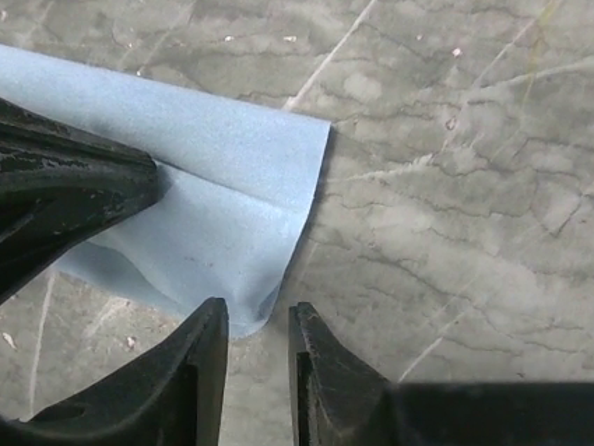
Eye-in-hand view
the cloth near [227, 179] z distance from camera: 160 mm
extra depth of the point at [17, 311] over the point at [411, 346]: 25 mm
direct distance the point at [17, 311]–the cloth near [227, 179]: 87 mm
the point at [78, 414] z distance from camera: 67 mm
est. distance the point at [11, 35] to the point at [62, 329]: 95 mm
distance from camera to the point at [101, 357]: 176 mm
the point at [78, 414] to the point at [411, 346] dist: 107 mm
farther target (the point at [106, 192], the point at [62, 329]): the point at [62, 329]
